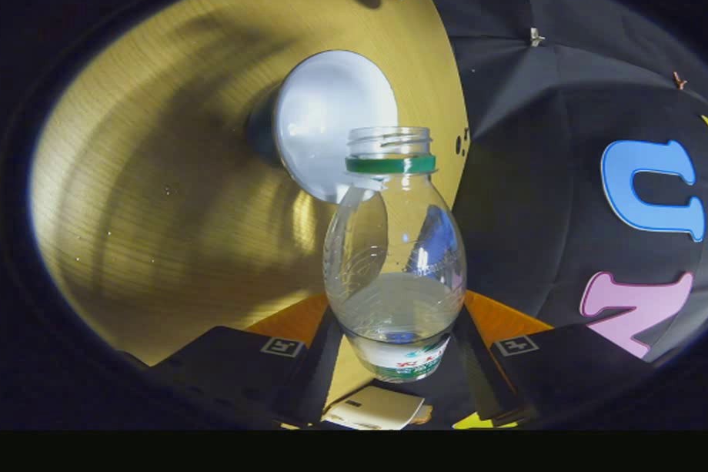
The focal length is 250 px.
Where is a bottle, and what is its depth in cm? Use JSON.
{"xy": [392, 247], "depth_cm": 9.3}
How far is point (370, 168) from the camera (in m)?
0.09
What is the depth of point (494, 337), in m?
0.09
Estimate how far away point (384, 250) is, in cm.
9.4
